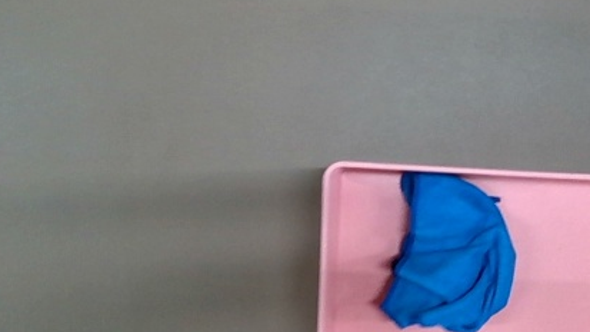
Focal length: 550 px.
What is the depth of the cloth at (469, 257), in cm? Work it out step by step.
Real size ≈ 10.5 cm
Edges: (401, 246), (513, 265)
Size in the image = sqrt((513 - 401)^2 + (265 - 246)^2) = 114 px
Depth = focal length * real size / size in the image = 550 * 10.5 / 114 = 50.7 cm
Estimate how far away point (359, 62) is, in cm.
52.6
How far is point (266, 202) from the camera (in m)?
0.535
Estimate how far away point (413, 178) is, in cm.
51.7
